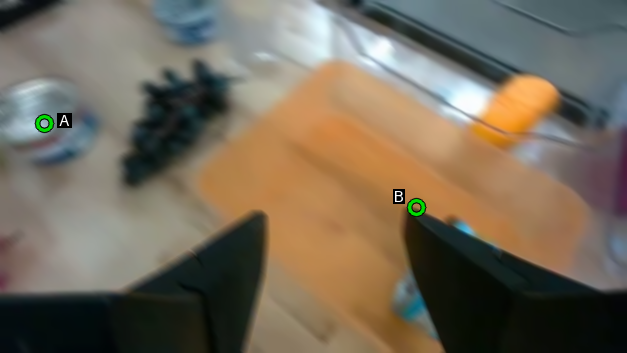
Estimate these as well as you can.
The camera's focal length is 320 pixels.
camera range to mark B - 31 centimeters
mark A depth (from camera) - 30 centimeters
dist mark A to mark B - 37 centimeters
